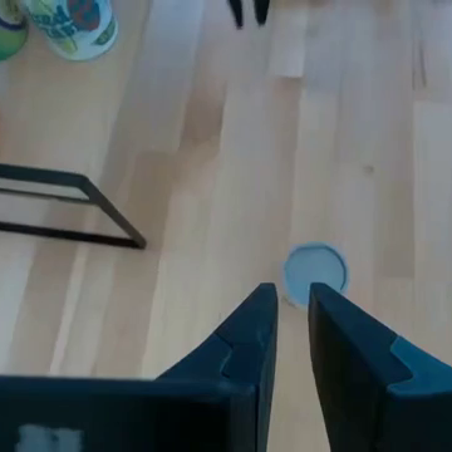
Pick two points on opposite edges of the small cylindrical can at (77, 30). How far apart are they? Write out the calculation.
Physical size: about 6.0 cm
Endpoints: (42, 30), (117, 30)
Size in pixels = 117 - 42 = 75 px
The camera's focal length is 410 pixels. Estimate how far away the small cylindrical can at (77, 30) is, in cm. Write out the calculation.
Depth = focal length * physical size / size in pixels = 410 * 6.0 / 75 = 32.8 cm
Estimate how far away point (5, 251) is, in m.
0.45
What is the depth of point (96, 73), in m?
0.35
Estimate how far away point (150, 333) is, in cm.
43.0
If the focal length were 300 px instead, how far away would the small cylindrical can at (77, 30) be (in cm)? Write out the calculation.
Depth = focal length * physical size / size in pixels = 300 * 6.0 / 75 = 24.0 cm
